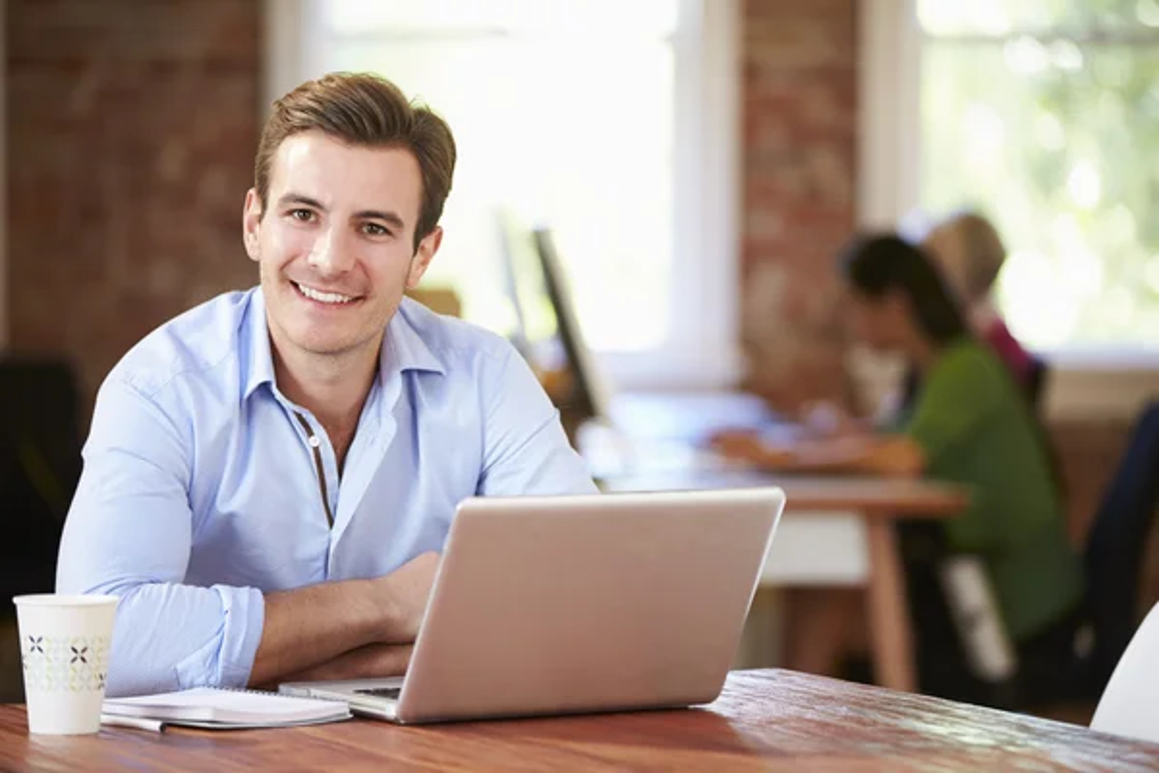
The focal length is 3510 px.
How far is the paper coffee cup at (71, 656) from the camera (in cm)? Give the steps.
Opposite edges: (63, 594), (63, 735)
True size ≈ 10.8 cm
Size in pixels = 735 - 594 = 141 px
Distance from the camera = focal length × true size / size in pixels = 3510 × 10.8 / 141 = 268.9 cm
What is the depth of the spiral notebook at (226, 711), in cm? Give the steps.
Opposite edges: (101, 708), (349, 708)
True size ≈ 19.7 cm
Size in pixels = 349 - 101 = 248 px
Distance from the camera = focal length × true size / size in pixels = 3510 × 19.7 / 248 = 278.8 cm
